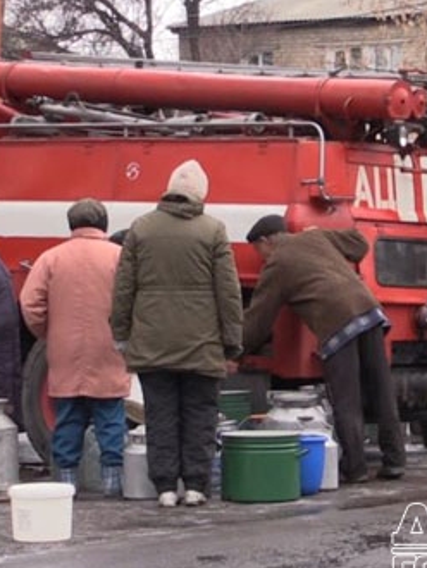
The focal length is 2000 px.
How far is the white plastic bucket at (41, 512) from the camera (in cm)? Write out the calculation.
Edges: (9, 512), (73, 512)
True size: about 31.9 cm
Size in the image = 73 - 9 = 64 px
Distance = focal length * true size / size in the image = 2000 * 31.9 / 64 = 996.9 cm
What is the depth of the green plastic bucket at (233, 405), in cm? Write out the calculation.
Edges: (218, 405), (252, 405)
True size: about 21.7 cm
Size in the image = 252 - 218 = 34 px
Distance = focal length * true size / size in the image = 2000 * 21.7 / 34 = 1276.5 cm
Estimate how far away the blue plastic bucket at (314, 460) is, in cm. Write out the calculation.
Edges: (313, 432), (313, 495)
True size: about 36.4 cm
Size in the image = 495 - 432 = 63 px
Distance = focal length * true size / size in the image = 2000 * 36.4 / 63 = 1155.6 cm
